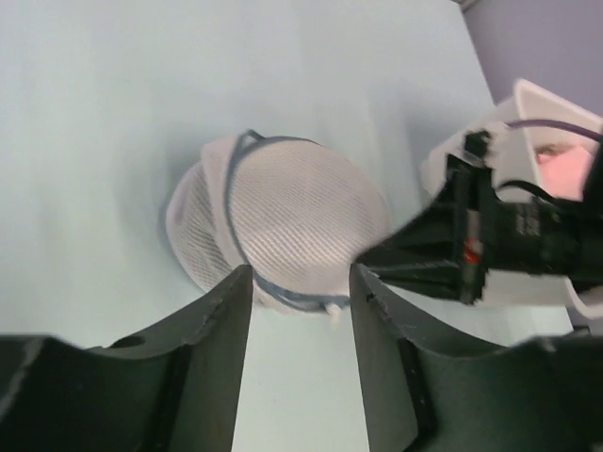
- Which has the larger distance to the camera, the bag located at (293,221) or point (566,43)?
= point (566,43)
- From point (285,235), how far is the bag located at (293,221)? Give it in centimetres.
= 1.4
- Check if point (285,235) is closer to camera than point (284,331). Yes or no?
= yes
- Is point (204,239) or is point (197,148) the farther one from the camera?
= point (197,148)
- what depth is point (125,120) at
Give it in centimetres.
= 33.2
